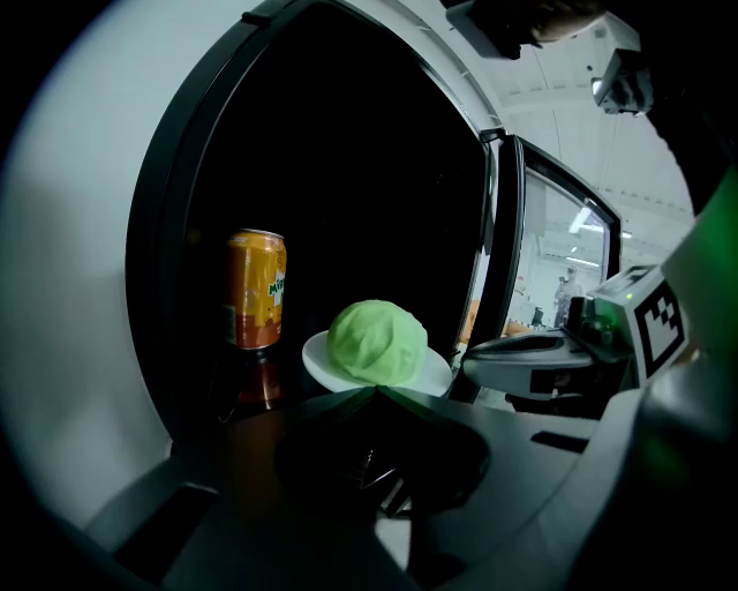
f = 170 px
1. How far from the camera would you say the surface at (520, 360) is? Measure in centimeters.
Roughly 10.5 cm.
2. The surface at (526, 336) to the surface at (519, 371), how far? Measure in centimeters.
~5.4 cm
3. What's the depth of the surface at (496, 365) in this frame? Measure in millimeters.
The camera is 118 mm from the surface at (496, 365).
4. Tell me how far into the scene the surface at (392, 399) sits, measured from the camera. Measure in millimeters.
That's 83 mm.
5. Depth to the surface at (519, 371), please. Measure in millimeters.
Close to 105 mm.
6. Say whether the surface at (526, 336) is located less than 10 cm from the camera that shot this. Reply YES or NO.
NO
